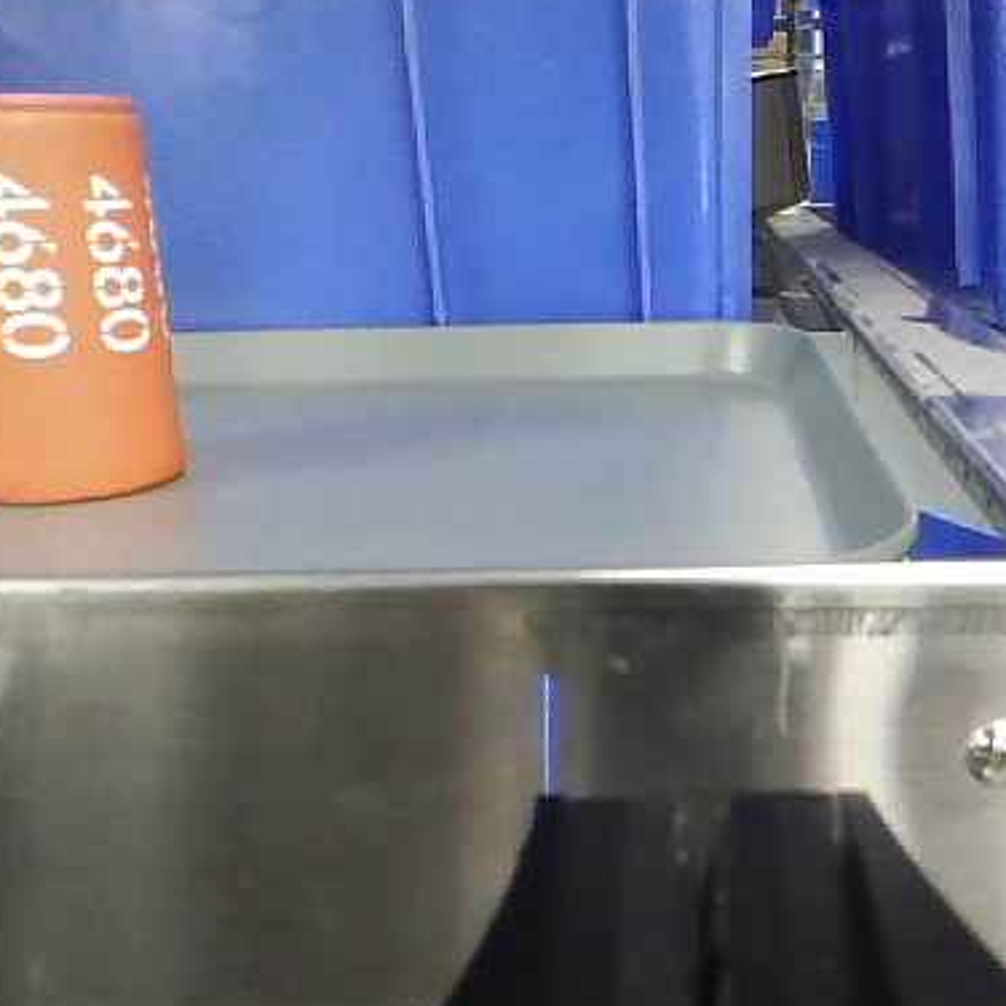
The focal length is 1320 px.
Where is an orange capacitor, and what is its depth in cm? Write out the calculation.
Position in the image: (41, 295)
Endpoints: (13, 94), (68, 502)
Size in the image = sqrt((68 - 13)^2 + (502 - 94)^2) = 412 px
True size: about 8.3 cm
Distance from the camera = focal length * true size / size in the image = 1320 * 8.3 / 412 = 26.6 cm
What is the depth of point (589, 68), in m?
0.408
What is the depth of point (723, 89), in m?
0.415
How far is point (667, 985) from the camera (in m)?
0.085
